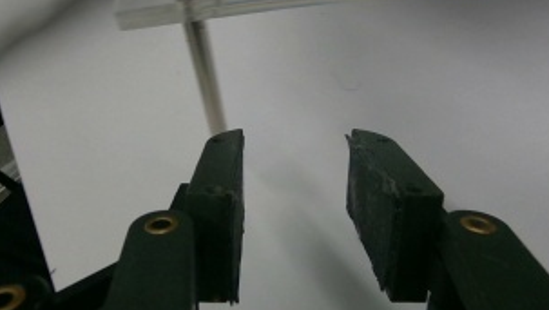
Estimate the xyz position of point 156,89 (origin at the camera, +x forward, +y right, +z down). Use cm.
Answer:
(21.1, -6.4, -3.6)

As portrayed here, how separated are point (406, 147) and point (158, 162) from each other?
0.107m

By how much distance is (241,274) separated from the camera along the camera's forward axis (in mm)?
137

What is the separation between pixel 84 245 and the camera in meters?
0.165

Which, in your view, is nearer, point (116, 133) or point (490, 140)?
point (490, 140)

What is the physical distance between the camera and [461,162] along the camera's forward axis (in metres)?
0.137

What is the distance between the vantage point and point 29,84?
25.6cm

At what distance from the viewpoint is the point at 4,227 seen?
0.290 m

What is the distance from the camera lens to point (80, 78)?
241 mm

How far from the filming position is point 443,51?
16.6cm

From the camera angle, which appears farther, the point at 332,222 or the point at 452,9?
the point at 452,9

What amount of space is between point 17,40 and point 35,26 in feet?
0.059

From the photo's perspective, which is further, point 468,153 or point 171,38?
point 171,38

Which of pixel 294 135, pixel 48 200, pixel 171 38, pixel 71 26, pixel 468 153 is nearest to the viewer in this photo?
pixel 468 153

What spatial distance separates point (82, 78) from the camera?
24.0 centimetres

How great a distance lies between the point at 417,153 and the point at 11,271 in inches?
10.93

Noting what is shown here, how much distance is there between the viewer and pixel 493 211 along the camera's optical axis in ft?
0.409

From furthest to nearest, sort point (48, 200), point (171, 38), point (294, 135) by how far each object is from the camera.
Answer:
point (171, 38), point (48, 200), point (294, 135)

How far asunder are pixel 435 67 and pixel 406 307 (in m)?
0.096

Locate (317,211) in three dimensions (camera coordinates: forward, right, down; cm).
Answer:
(14.2, 1.5, 2.0)

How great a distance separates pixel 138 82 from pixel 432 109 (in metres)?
0.155

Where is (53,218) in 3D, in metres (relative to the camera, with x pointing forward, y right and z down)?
(0.179, -0.102, 0.029)

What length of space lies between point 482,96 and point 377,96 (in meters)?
0.039
